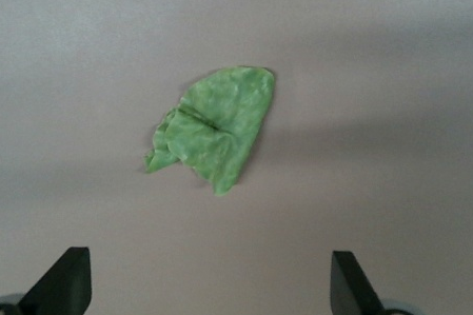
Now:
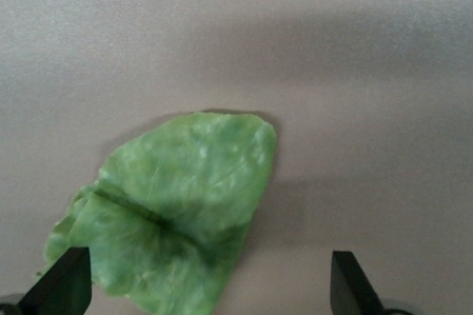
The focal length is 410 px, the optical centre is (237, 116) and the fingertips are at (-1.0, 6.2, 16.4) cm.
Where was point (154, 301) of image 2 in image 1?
[208, 171]
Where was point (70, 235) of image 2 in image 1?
[165, 132]
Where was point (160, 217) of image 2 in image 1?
[213, 122]
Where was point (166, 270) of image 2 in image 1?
[216, 151]
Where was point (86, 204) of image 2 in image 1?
[174, 116]
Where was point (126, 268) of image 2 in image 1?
[195, 149]
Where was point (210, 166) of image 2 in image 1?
[240, 94]
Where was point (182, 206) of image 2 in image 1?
[225, 115]
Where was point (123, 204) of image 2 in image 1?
[193, 116]
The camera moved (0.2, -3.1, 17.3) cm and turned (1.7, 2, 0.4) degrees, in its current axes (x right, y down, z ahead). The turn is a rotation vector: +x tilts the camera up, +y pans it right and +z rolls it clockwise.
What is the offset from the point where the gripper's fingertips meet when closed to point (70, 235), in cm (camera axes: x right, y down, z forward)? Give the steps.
Same point in image 1: (165, 132)
Lens distortion: small
With the camera's turn undone = (165, 132) rotated by (-1.7, -2, -0.4) degrees = (150, 145)
Parallax in y = 145 - 235 = -90 px
Pixels from centre = 145 - 116 = 29 px
Depth = (focal length * move down - pixels from centre * move ahead) / parallax = (410 * (-3.1) - 29 * 17.3) / (-90) = (-1271 - 501.7) / (-90) = -1772.7 / (-90) = 19.7 cm
Right of the camera = (x - centre x) * depth / focal length = (70 - 237) * 19.7 / 410 = -8.0 cm
Down from the camera = (y - centre y) * depth / focal length = (235 - 116) * 19.7 / 410 = 5.7 cm
Offset = (right, down, depth) - fingertips = (-8.0, 5.7, 19.7) - (-1.0, 6.2, 16.4) = (-7.0, -0.5, 3.3) cm
Between the fingers? no
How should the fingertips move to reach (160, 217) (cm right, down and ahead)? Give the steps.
Same point in image 1: (213, 122)
Lens distortion: small
With the camera's turn undone = (213, 122) rotated by (-1.7, -2, -0.4) degrees = (199, 134)
Parallax in y = 134 - 217 = -83 px
Pixels from centre = 134 - 116 = 18 px
Depth = (focal length * move down - pixels from centre * move ahead) / parallax = (410 * (-3.1) - 18 * 17.3) / (-83) = (-1271 - 311.4) / (-83) = -1582.4 / (-83) = 19.1 cm
Right of the camera = (x - centre x) * depth / focal length = (160 - 237) * 19.1 / 410 = -3.6 cm
Down from the camera = (y - centre y) * depth / focal length = (217 - 116) * 19.1 / 410 = 4.7 cm
Offset = (right, down, depth) - fingertips = (-3.6, 4.7, 19.1) - (-1.0, 6.2, 16.4) = (-2.6, -1.5, 2.7) cm
Between the fingers? no
